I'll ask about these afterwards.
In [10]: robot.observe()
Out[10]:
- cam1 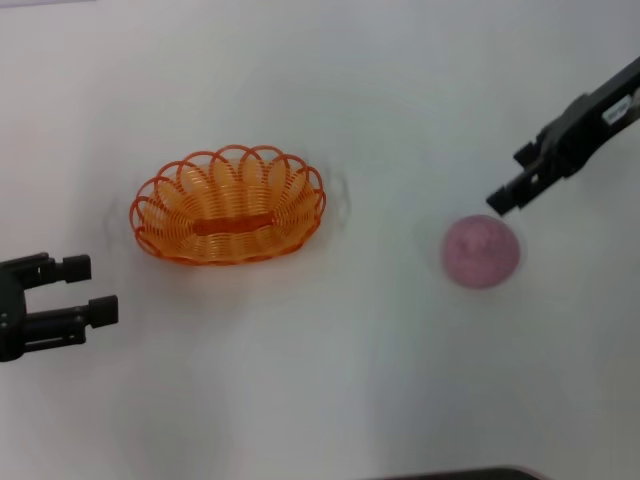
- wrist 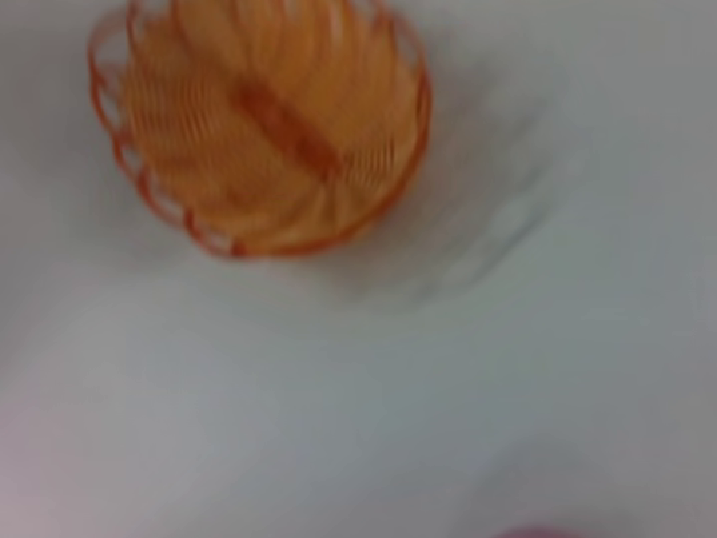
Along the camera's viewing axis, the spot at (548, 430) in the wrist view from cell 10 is 28.2cm out.
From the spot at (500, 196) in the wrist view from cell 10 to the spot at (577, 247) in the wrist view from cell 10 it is 3.9cm.
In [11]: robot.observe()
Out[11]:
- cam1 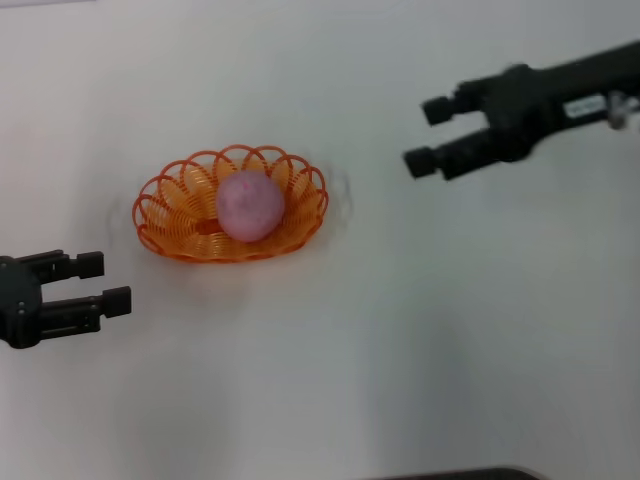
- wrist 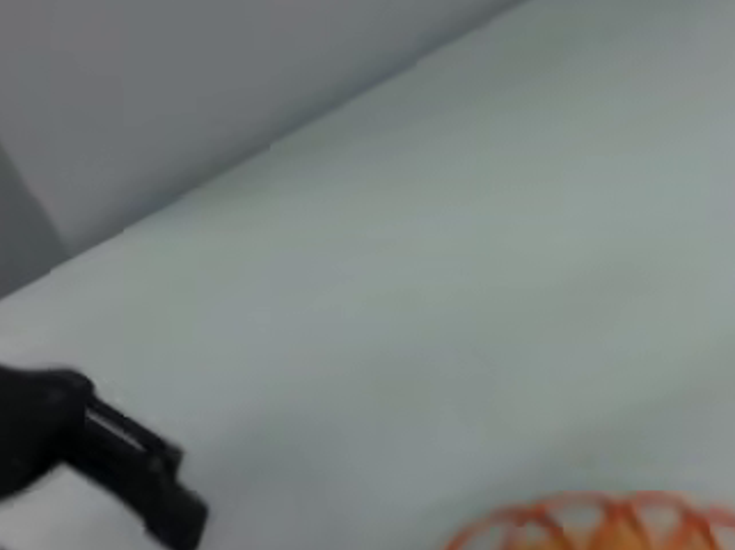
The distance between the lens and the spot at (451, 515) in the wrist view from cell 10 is 28.3cm.
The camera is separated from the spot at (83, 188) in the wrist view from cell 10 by 41.1cm.
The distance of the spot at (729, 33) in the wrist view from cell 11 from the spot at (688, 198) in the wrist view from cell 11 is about 15.0cm.
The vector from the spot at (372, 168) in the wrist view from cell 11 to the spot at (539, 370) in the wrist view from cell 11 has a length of 23.8cm.
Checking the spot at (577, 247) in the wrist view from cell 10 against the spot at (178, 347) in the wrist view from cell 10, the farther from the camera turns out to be the spot at (178, 347) in the wrist view from cell 10.
